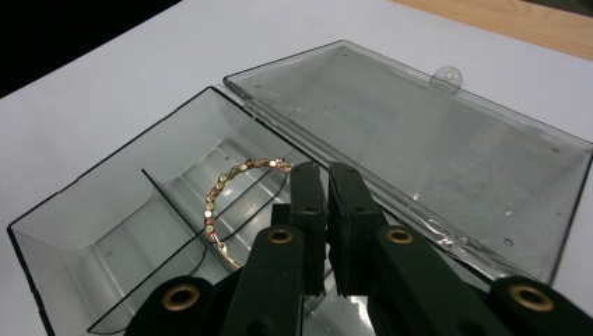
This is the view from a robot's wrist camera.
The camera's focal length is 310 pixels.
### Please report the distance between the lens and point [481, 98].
~20.3 centimeters

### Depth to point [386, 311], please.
~6.7 centimeters

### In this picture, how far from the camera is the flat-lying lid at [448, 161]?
~17.7 centimeters

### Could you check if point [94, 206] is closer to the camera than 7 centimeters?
no

